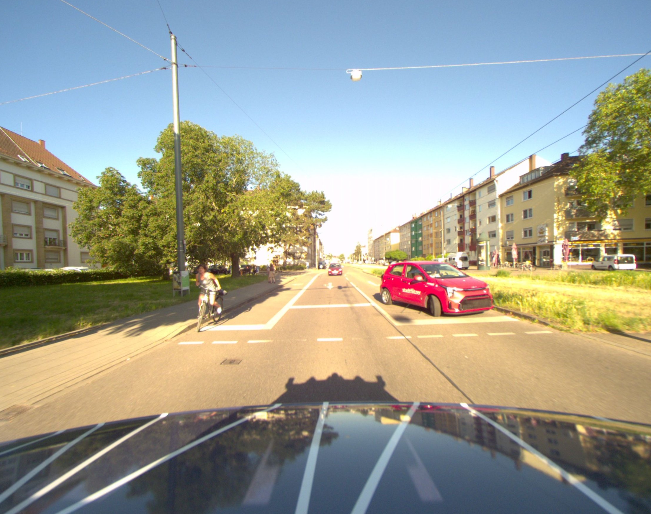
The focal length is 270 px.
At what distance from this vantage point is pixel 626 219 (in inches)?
1317

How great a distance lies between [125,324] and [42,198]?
45.3 metres

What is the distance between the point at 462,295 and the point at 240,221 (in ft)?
62.3

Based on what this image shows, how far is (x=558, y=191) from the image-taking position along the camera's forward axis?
117 ft

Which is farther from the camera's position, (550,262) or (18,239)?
(550,262)

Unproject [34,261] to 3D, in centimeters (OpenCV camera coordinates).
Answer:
(-3841, 64, 3562)

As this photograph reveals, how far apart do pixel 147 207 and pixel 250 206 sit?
34.7 ft

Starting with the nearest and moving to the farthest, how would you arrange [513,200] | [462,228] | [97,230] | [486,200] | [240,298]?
[240,298] < [97,230] < [513,200] < [486,200] < [462,228]

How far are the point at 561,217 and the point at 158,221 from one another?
47.5m

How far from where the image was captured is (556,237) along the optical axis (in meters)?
35.7

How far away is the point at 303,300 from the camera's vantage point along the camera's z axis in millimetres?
12370

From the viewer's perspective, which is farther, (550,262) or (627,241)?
(550,262)

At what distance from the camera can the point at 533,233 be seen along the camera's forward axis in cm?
3950

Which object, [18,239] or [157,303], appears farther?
[18,239]

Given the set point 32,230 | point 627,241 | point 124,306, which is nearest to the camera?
point 124,306

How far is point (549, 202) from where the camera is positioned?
36811 mm

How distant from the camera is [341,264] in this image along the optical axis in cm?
3245

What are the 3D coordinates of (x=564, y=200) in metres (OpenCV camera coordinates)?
(31.43, -7.29, 35.50)

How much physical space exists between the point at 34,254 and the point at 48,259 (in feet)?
7.01

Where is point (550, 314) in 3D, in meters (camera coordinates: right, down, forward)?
(5.28, 1.35, 6.23)

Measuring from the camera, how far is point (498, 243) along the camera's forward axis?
1848 inches

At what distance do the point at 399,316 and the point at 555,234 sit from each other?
40259 mm

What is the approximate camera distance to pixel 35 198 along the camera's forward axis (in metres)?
35.9
